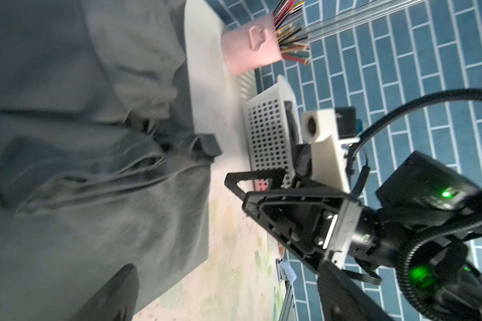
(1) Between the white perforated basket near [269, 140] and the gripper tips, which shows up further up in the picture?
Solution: the white perforated basket near [269, 140]
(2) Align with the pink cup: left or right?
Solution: right
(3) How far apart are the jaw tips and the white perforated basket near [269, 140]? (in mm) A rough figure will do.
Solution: roughly 406 millimeters
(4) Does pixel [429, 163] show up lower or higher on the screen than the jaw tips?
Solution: higher
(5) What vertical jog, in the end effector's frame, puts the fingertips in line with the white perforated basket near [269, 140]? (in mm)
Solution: 114 millimeters down
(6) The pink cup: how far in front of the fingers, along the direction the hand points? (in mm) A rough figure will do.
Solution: roughly 435 millimeters
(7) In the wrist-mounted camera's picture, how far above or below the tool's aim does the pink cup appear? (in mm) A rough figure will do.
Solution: 71 millimeters up
